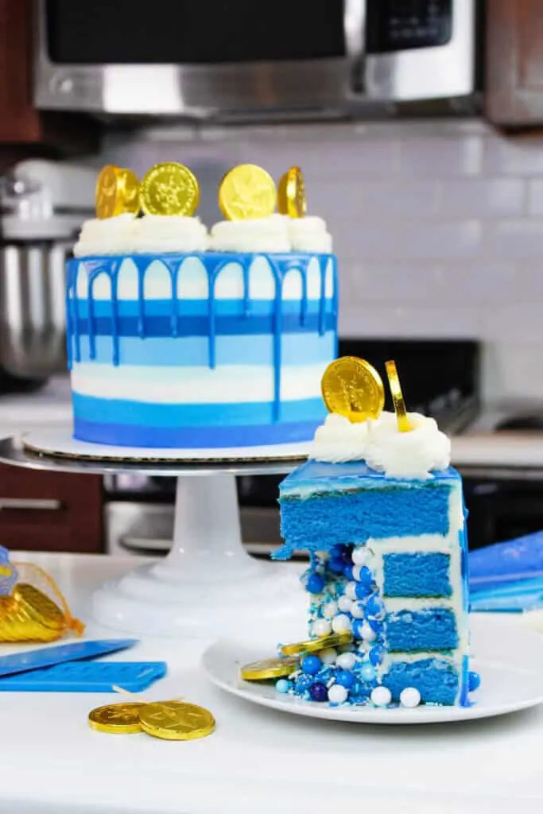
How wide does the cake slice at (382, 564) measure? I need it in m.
0.094 m
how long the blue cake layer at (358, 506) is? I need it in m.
0.084 m
